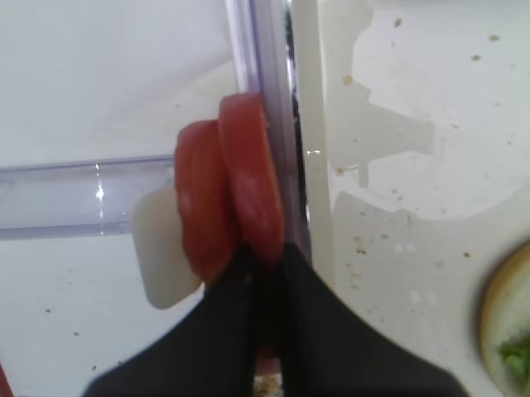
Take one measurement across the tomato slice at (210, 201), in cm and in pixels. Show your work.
Actual size: about 1.5 cm
Endpoints: (178, 208), (231, 197)
Apparent size = sqrt((231 - 178)^2 + (208 - 197)^2) = 54 px
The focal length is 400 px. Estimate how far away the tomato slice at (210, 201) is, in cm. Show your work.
Depth = focal length * actual size / apparent size = 400 * 1.5 / 54 = 11.1 cm
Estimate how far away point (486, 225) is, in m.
0.165
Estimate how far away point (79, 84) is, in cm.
16.6
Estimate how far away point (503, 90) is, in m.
0.147
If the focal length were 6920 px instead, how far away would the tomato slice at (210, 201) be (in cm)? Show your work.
Depth = focal length * actual size / apparent size = 6920 * 1.5 / 54 = 192.2 cm
